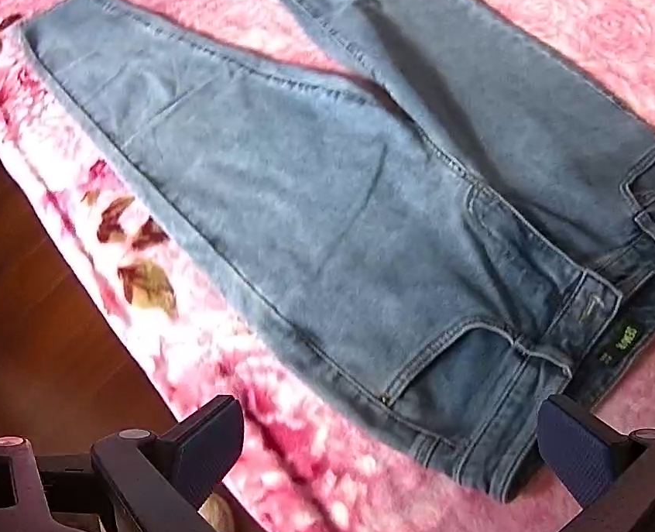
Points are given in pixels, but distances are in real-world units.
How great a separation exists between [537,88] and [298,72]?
26.1 cm

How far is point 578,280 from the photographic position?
1.404ft

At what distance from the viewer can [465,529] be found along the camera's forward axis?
0.368 meters

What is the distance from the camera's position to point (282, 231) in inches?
20.06

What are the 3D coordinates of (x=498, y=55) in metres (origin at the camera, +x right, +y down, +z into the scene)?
(0.191, -0.242, 0.606)

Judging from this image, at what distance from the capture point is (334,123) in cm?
56.5

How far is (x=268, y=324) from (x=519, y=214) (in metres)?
0.227

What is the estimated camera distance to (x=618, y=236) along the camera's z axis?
0.451 m

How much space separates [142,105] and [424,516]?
21.05 inches

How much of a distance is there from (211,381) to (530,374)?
0.251 metres

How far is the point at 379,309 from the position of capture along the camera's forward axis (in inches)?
17.74

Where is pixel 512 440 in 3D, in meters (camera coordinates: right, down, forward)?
(0.126, 0.121, 0.370)

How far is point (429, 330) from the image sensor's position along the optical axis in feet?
1.429

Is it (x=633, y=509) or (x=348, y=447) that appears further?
(x=348, y=447)

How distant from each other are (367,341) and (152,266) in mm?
219

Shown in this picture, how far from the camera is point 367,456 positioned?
40.8cm

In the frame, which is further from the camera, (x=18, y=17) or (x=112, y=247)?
(x=18, y=17)

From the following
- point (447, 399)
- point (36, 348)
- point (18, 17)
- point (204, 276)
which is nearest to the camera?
point (447, 399)

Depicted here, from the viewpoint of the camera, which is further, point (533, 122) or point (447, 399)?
point (533, 122)

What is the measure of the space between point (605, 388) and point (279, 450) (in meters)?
0.253

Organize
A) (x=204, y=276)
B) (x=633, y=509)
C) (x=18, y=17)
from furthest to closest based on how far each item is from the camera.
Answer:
(x=18, y=17), (x=204, y=276), (x=633, y=509)

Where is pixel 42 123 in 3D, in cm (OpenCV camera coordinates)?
(-37.4, -18.3, 67.0)

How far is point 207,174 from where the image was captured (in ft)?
1.862
